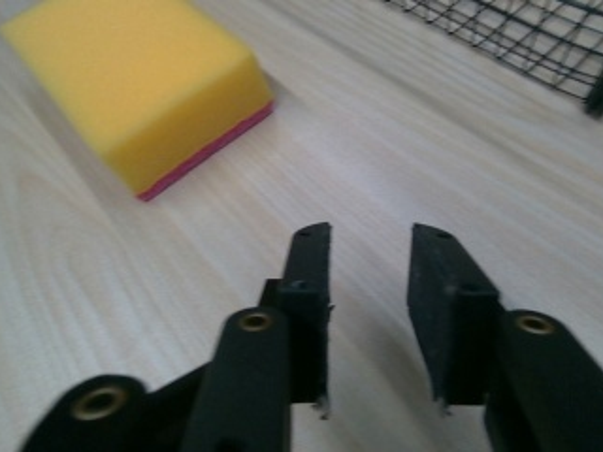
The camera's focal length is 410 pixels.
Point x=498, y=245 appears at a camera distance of 0.132 m.
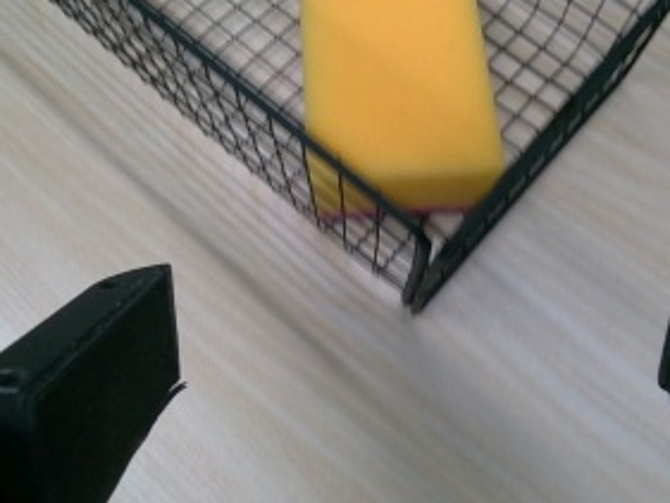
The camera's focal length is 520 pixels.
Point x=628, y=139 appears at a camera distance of 0.211 m.
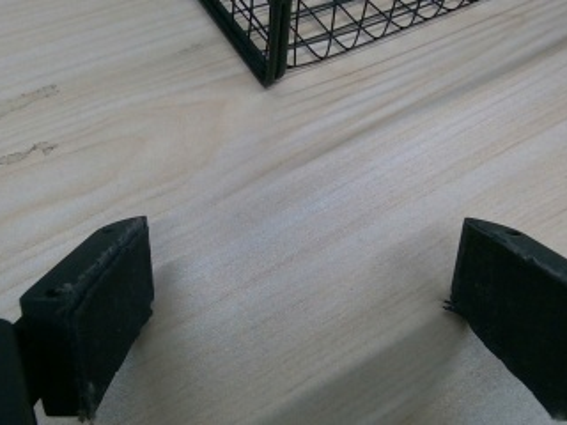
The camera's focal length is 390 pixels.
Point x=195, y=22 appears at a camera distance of 0.225 m.
